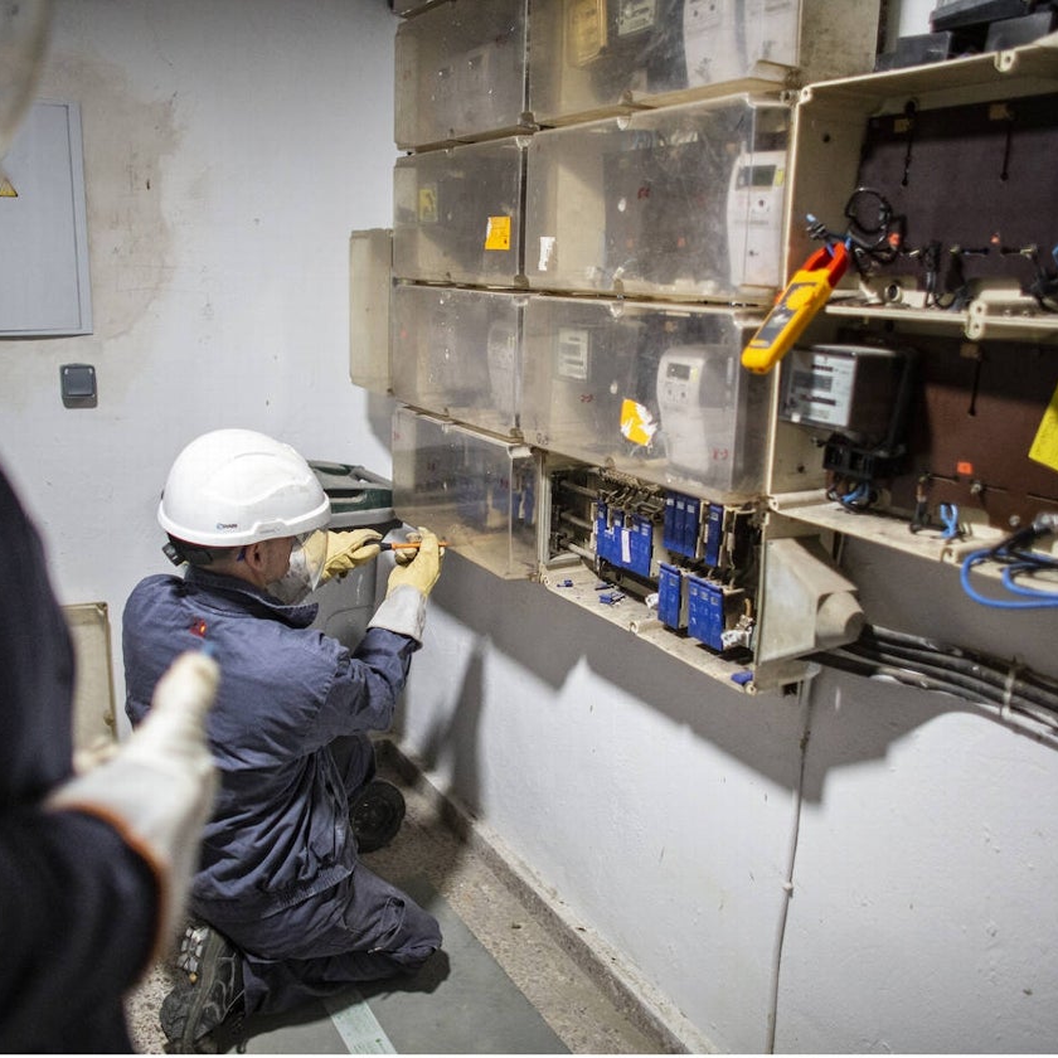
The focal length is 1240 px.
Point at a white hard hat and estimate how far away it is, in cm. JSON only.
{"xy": [239, 491], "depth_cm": 204.4}
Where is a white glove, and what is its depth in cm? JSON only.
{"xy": [160, 785], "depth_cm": 104.5}
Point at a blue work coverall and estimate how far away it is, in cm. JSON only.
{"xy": [282, 785], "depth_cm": 213.1}
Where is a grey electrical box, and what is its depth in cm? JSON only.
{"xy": [9, 232], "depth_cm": 245.8}
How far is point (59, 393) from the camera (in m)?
2.588
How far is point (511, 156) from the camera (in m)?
2.133
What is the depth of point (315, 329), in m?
2.833
